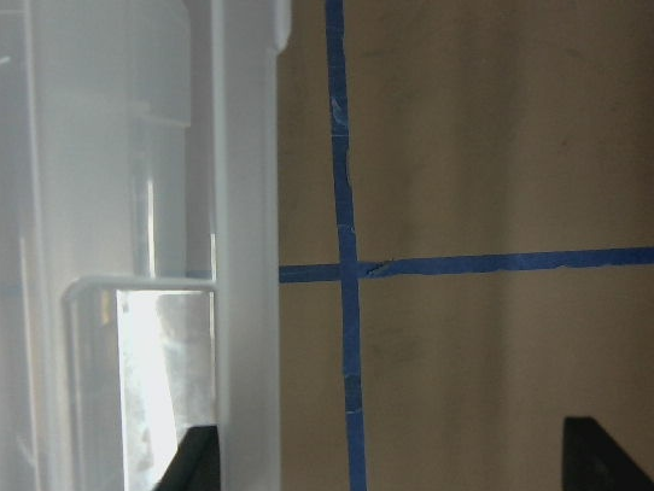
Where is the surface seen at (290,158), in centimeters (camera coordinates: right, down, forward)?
(-2.1, -4.9, 31.5)

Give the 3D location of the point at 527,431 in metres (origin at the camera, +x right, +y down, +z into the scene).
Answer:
(0.120, 0.111, 0.334)

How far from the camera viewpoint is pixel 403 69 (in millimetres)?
305

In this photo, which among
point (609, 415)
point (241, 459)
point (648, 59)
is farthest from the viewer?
point (609, 415)

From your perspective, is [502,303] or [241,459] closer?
[241,459]

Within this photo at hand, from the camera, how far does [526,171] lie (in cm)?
31.1

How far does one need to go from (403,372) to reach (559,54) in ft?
0.66

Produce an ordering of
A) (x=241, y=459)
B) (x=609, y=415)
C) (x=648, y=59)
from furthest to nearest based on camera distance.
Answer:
(x=609, y=415) > (x=648, y=59) > (x=241, y=459)

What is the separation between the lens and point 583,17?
0.30 meters

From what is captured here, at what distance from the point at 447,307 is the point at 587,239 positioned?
0.09m

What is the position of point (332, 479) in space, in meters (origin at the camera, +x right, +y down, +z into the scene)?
(0.003, 0.142, 0.343)

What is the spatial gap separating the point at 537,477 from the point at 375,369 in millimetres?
119

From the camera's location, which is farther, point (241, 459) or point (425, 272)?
point (425, 272)

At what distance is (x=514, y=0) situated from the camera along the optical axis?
0.30 metres

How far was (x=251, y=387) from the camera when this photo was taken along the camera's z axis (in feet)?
0.47

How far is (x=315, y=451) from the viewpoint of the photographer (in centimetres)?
34.1

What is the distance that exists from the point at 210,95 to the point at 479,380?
224 mm

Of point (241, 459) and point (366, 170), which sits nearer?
point (241, 459)

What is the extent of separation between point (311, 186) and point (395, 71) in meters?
0.08

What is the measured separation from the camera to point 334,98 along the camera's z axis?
30.9 cm

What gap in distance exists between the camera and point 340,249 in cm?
32.2

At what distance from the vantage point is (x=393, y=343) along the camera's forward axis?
1.079 ft
